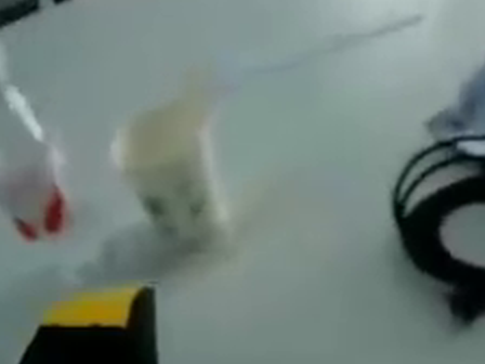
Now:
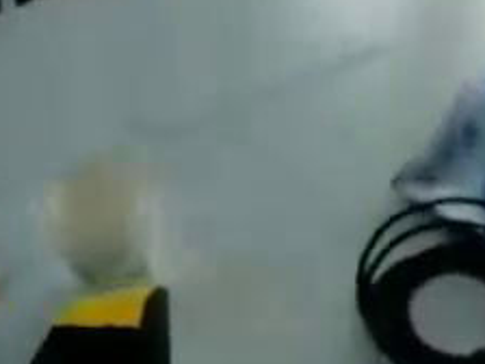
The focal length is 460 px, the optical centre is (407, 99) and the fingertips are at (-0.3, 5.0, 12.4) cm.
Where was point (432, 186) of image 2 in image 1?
[460, 130]
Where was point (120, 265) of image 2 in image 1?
[184, 197]
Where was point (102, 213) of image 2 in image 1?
[167, 151]
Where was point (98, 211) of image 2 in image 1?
[164, 151]
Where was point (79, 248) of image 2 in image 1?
[146, 184]
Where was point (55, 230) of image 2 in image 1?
[122, 171]
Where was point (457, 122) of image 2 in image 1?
[483, 78]
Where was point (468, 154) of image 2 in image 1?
out of view
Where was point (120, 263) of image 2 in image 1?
[185, 195]
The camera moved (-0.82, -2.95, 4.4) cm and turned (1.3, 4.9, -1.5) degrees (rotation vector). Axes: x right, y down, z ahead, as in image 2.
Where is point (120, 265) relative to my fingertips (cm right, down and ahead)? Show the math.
Match in image 1: (184, 197)
Lens distortion: too large to triangulate
Depth: about 19.9 cm
Right of the camera: about -15.4 cm
Down from the camera: about 8.8 cm
Offset = (right, down, depth) - fingertips = (-15.4, 8.8, 19.9) - (-0.3, 5.0, 12.4) = (-15.1, 3.8, 7.5) cm
Would closing now pinch that exact spot? no
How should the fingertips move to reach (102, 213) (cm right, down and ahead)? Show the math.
Match in image 1: (167, 151)
Lens distortion: too large to triangulate
Depth: about 21.7 cm
Right of the camera: about -17.6 cm
Down from the camera: about 6.6 cm
Offset = (right, down, depth) - fingertips = (-17.6, 6.6, 21.7) - (-0.3, 5.0, 12.4) = (-17.3, 1.6, 9.3) cm
Would closing now pinch that exact spot? no
